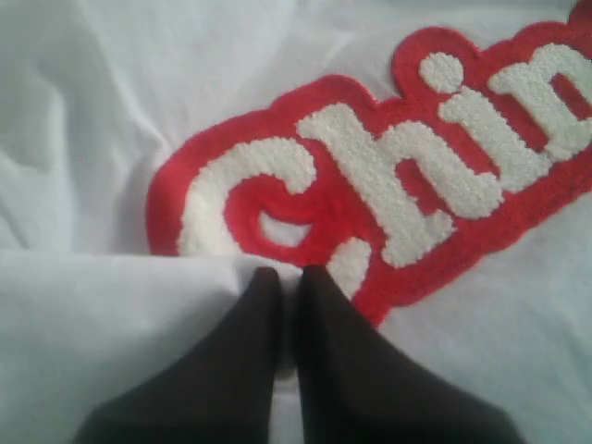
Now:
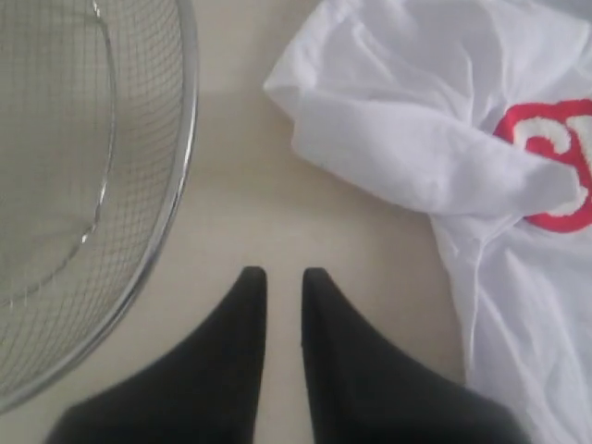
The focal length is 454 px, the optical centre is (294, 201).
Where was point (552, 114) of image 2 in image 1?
[268, 125]
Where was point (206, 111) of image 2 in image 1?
out of view
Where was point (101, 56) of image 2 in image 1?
out of view
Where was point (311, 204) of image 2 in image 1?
out of view
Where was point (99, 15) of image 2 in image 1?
out of view
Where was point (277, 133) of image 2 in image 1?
out of view
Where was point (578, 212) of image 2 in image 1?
[363, 295]
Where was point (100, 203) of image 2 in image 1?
out of view
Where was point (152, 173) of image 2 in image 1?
out of view
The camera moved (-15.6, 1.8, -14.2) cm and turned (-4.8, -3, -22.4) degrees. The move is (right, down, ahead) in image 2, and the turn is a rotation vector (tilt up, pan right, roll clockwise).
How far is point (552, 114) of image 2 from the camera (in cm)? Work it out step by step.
Same point in image 1: (268, 125)
Lens distortion: small
With the camera's turn undone = (268, 125) rotated by (4.8, 3, 22.4) degrees = (330, 87)
Parallax in x = 330 - 552 = -222 px
Pixels from centre = 330 - 294 = 36 px
Depth = (focal length × move right - pixels from centre × move ahead) / parallax = (454 × (-15.6) - 36 × (-14.2)) / (-222) = (-7082.4 - (-511.2)) / (-222) = -6571.2 / (-222) = 29.6 cm
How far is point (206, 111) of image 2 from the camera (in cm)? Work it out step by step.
Same point in image 1: out of view, so can't triangulate
Estimated depth ≈ 26.6 cm
